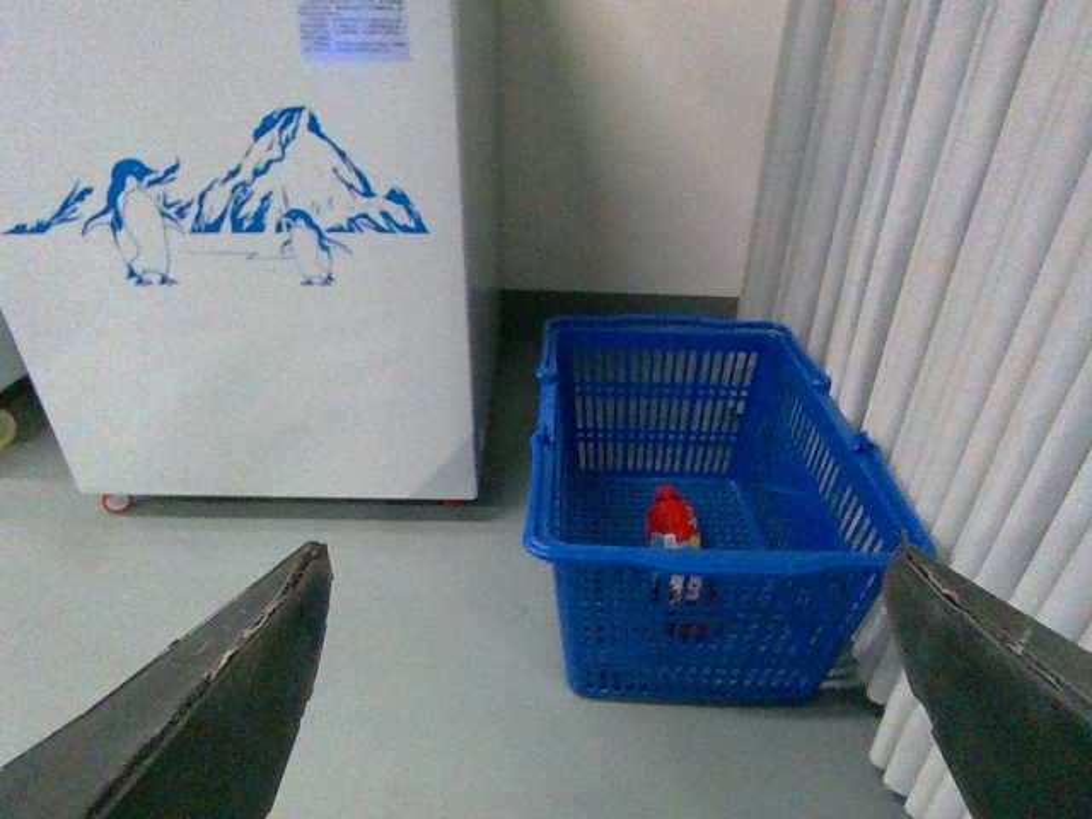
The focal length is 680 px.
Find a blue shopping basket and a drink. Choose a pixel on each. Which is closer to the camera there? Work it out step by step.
Blue shopping basket: at (715, 616), depth ≈ 63.6 cm
Drink: at (674, 519), depth ≈ 86.4 cm
Compare the depths: 63.6 < 86.4
Answer: blue shopping basket
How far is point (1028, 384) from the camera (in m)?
0.457
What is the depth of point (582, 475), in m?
1.006
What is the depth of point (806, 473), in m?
0.779
